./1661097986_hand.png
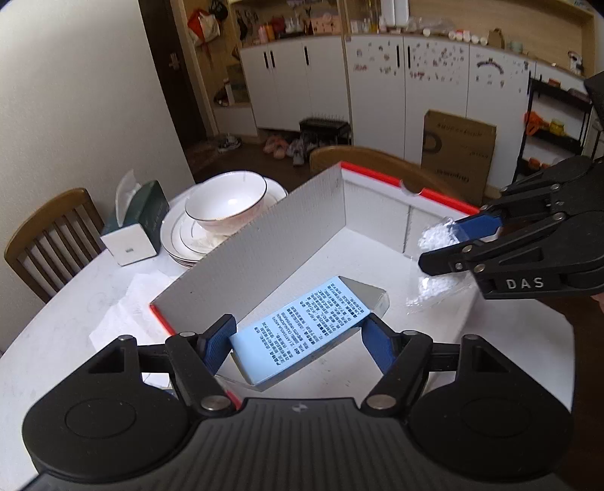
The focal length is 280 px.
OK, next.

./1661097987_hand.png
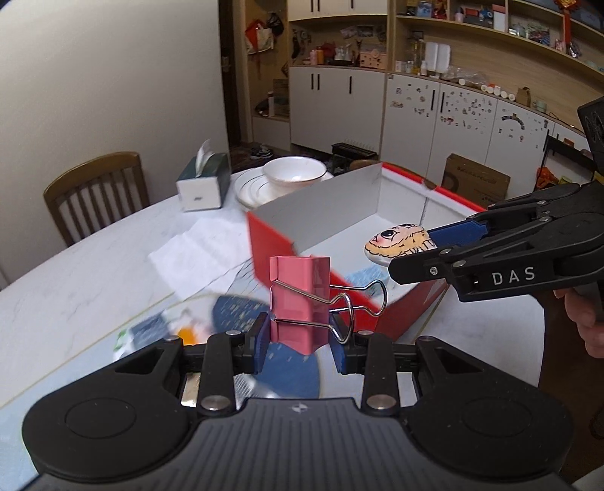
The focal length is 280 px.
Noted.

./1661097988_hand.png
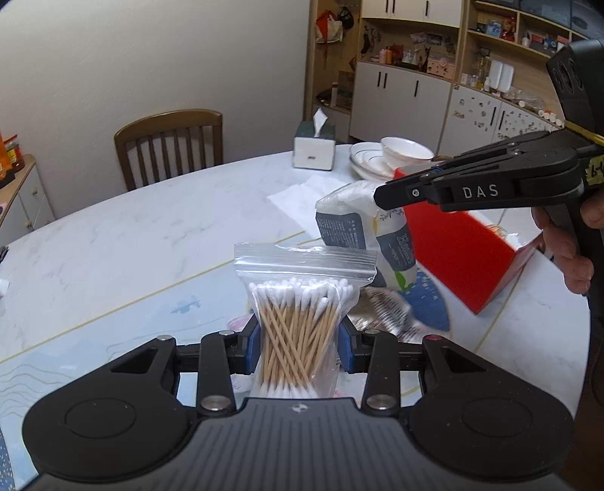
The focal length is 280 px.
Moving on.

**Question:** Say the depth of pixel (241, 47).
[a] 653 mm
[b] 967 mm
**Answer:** b

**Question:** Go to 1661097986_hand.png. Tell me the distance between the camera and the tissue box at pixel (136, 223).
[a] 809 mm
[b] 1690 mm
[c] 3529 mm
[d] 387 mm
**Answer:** d

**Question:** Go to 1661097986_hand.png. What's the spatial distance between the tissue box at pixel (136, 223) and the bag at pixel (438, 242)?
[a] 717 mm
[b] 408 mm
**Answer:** b

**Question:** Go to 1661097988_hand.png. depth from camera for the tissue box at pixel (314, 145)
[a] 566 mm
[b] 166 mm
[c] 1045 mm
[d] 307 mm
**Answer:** a

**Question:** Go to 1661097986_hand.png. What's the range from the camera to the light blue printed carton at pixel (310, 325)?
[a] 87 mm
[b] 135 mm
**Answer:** b

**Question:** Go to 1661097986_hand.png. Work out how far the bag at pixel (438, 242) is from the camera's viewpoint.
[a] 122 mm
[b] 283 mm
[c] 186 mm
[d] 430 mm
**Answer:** c

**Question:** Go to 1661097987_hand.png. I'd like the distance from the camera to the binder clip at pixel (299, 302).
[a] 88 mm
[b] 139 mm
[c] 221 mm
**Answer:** b

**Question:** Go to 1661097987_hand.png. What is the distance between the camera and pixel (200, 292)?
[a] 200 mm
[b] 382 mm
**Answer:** b

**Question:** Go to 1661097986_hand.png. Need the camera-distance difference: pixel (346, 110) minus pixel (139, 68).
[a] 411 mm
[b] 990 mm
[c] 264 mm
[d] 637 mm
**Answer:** b

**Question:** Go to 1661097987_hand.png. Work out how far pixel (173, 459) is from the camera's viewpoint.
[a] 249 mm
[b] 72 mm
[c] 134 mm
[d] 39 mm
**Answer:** d

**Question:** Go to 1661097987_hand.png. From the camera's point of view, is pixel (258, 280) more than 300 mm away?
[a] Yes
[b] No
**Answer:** a

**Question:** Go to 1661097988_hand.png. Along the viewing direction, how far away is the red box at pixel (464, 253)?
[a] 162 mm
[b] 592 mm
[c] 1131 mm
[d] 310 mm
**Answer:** d

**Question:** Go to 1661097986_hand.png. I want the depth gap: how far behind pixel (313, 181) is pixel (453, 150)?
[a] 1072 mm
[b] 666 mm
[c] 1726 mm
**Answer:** a

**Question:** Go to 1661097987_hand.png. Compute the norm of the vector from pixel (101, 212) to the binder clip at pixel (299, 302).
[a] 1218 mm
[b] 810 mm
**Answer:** a

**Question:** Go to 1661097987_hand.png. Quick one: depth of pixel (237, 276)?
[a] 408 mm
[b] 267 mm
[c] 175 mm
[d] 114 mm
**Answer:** a

